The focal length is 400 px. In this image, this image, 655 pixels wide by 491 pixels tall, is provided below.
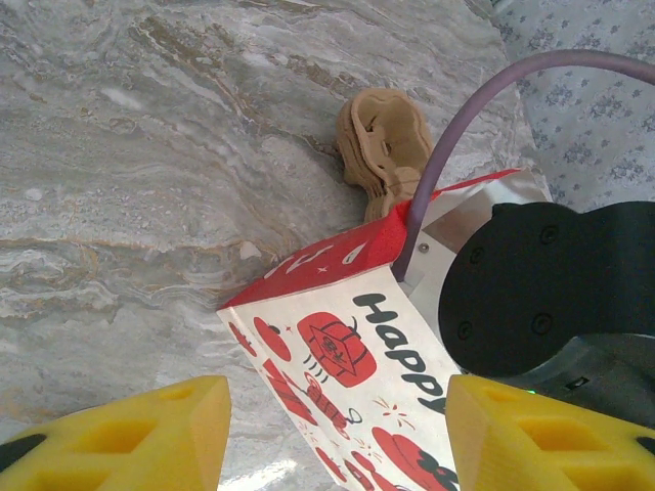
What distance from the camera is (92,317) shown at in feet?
1.031

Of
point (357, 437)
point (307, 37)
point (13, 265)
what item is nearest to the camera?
point (357, 437)

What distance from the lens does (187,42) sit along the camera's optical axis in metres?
0.408

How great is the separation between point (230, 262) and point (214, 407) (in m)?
0.309

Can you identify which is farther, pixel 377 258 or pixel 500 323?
pixel 377 258

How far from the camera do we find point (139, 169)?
35.7 cm

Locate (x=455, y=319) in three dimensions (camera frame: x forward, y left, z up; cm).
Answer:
(13.2, -4.1, -2.4)

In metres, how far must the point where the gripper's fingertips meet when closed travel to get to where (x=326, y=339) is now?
0.132

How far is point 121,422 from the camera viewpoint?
7.0 centimetres

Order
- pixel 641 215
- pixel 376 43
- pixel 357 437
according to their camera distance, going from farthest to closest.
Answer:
pixel 376 43 → pixel 357 437 → pixel 641 215

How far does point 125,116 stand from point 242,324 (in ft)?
0.712

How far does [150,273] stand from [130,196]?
0.229ft

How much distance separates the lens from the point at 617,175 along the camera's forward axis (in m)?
0.693

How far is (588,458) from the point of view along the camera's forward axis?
0.187 ft

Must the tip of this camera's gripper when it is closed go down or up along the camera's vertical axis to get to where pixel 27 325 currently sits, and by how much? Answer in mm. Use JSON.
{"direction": "down", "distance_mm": 24}

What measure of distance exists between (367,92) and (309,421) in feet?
1.072

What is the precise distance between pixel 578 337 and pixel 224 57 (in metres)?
0.436

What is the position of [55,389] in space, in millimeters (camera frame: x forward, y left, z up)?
(293, 204, -106)

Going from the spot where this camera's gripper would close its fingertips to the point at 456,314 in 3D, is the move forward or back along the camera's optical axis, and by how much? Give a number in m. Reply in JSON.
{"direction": "forward", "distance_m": 0.040}

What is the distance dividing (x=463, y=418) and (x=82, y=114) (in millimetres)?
385

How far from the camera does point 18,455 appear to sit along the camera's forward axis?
58mm

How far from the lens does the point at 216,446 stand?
85 mm

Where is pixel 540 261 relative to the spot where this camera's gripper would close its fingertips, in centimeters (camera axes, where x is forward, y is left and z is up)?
(2.0, -5.8, 3.1)

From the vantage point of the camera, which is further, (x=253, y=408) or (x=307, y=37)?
(x=307, y=37)

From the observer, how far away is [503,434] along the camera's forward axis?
2.52 inches

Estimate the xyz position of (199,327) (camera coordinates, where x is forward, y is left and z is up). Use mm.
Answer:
(355, 118, -72)

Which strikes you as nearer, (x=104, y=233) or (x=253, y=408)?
(x=104, y=233)
